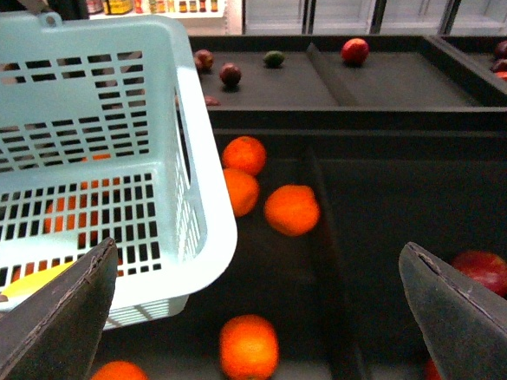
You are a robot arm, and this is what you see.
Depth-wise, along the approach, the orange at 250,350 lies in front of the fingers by 16.1 cm.
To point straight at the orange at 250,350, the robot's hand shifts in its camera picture down.
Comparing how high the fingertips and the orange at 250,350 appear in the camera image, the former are higher.
